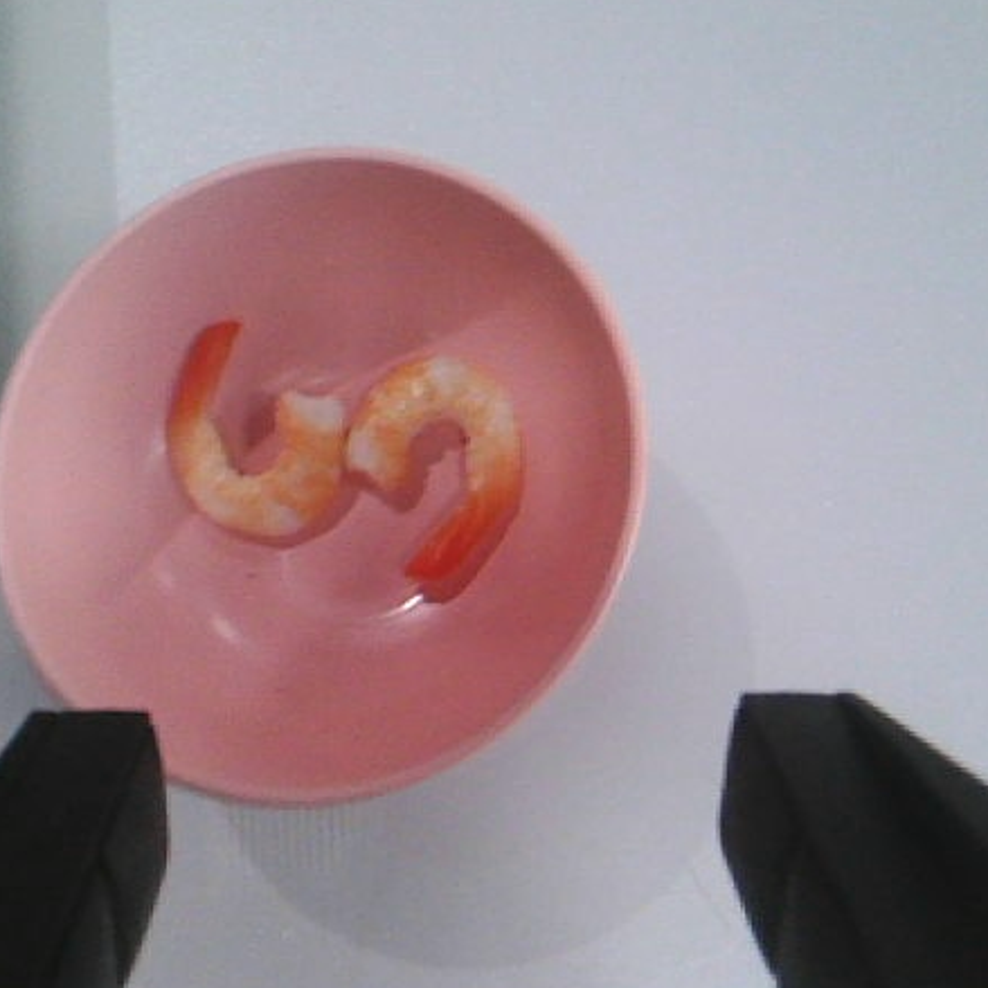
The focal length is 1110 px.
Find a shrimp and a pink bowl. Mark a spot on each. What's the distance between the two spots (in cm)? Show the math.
Shrimp: at (275, 503), depth ~ 27.1 cm
Pink bowl: at (295, 676), depth ~ 25.4 cm
Offset across the image ~ 4.0 cm
Depth offset = 27.1 - 25.4 = 1.7 cm
Straight-line distance = sqrt(offset across the image**2 + depth offset**2) = sqrt(4.0**2 + 1.7**2) = 4.3 cm
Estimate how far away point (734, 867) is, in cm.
10.2
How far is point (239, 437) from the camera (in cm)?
27.6
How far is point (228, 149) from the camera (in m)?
0.310
